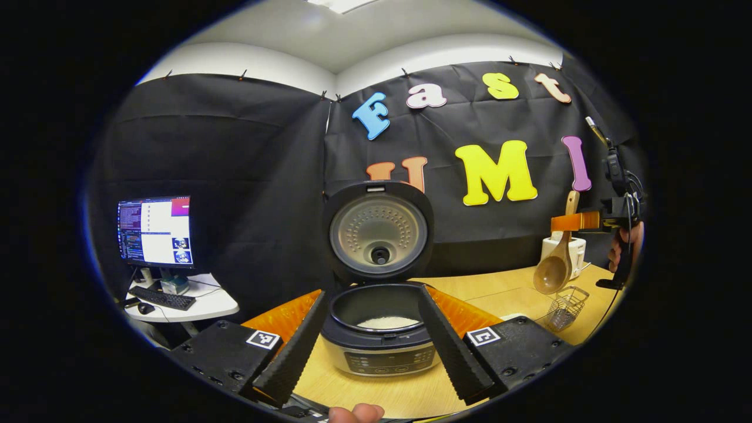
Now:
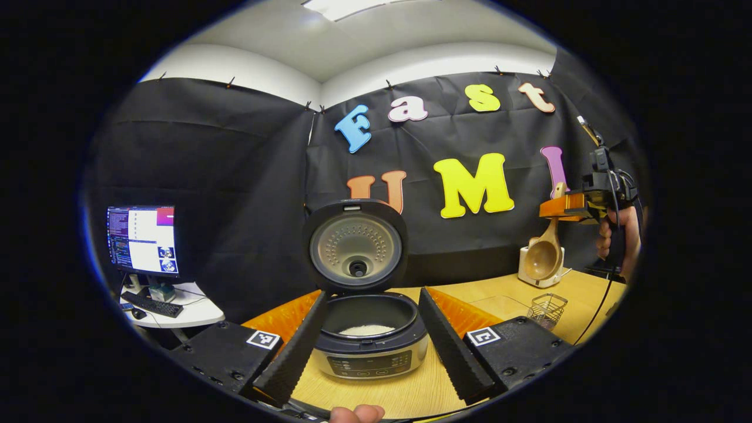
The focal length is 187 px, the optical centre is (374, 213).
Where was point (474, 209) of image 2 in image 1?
[498, 197]
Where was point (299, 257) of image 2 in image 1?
[317, 246]
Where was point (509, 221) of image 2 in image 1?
[532, 210]
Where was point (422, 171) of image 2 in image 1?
[443, 157]
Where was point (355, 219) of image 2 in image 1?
[379, 201]
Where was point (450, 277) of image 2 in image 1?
[472, 267]
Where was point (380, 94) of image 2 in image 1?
[397, 82]
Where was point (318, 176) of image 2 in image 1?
[336, 164]
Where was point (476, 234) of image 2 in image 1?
[499, 222]
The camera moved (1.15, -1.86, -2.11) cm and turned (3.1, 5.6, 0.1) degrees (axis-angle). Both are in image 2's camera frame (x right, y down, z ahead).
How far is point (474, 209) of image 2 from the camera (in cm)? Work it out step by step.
In image 1: (498, 197)
Lens distortion: too large to triangulate
Depth: about 69.2 cm
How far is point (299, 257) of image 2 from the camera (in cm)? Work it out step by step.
In image 1: (317, 246)
Lens distortion: too large to triangulate
Depth: about 93.8 cm
